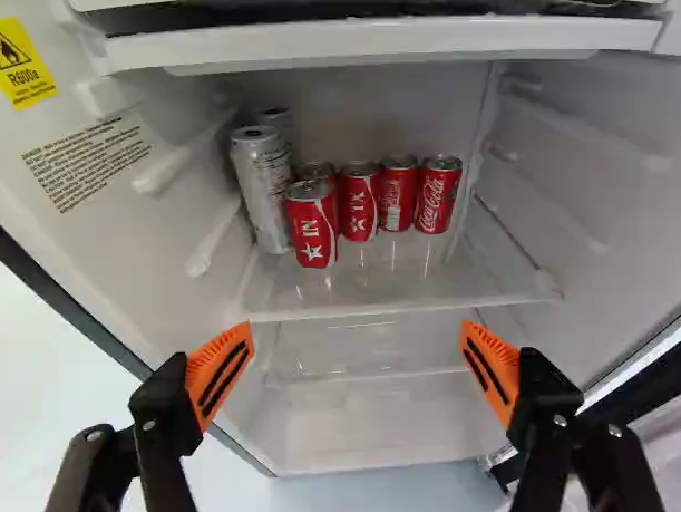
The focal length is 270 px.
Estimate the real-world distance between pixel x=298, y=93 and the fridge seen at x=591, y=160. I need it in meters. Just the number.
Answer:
0.373
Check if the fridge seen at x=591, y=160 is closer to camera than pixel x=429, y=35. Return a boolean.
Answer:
False
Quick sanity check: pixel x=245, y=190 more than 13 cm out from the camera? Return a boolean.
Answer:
True
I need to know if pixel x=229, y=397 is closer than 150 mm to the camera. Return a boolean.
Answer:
False
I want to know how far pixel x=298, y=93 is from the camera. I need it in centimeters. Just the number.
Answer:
40.3
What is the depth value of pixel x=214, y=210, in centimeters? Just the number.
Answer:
29.8
